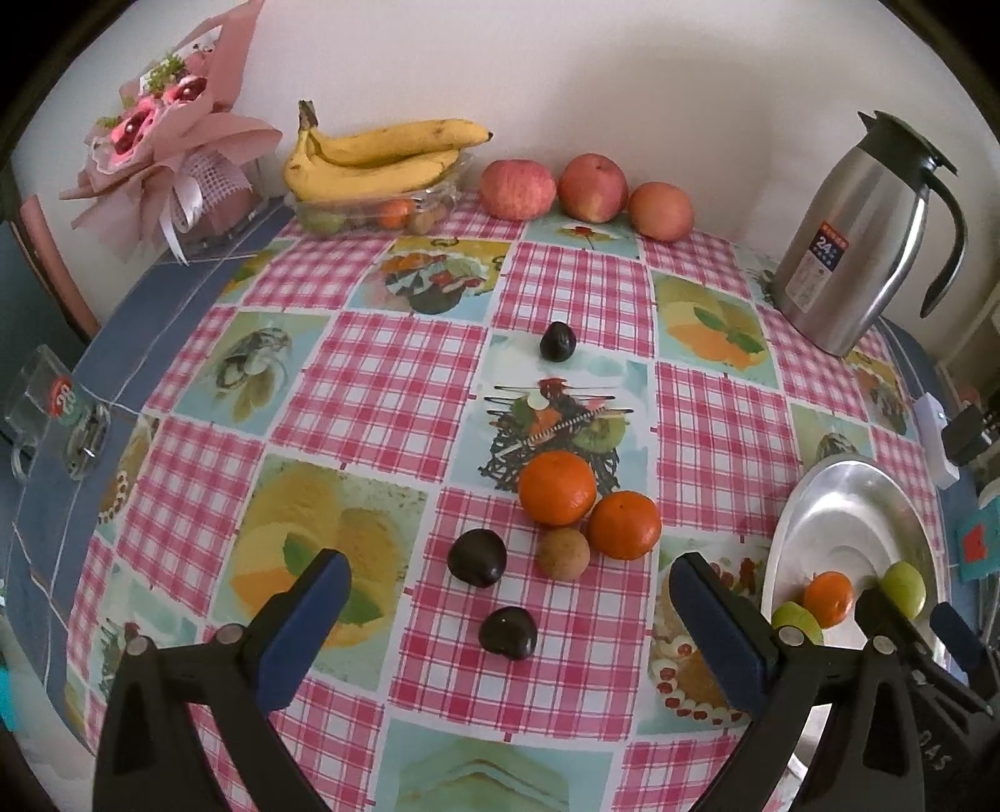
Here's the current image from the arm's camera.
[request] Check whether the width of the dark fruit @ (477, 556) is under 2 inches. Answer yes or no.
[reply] Yes
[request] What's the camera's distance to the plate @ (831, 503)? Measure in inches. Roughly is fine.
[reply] Roughly 8 inches.
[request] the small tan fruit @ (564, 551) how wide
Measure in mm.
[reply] Close to 25 millimeters.
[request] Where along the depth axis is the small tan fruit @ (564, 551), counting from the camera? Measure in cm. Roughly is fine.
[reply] Looks like 18 centimeters.
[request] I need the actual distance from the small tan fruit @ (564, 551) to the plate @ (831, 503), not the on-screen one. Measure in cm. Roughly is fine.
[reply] Estimated: 21 centimeters.
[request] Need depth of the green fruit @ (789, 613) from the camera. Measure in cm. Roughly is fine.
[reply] Around 15 centimeters.
